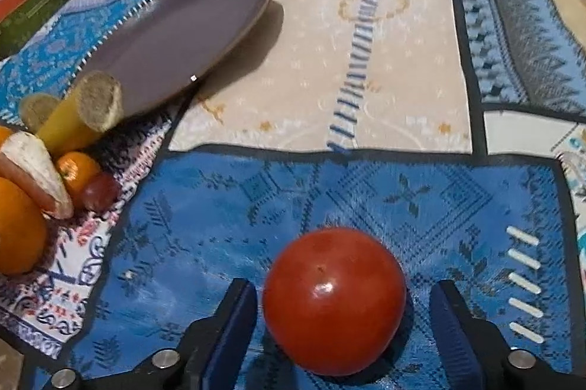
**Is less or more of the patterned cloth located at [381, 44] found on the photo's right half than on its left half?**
More

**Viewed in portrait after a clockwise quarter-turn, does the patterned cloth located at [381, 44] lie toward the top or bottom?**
Bottom

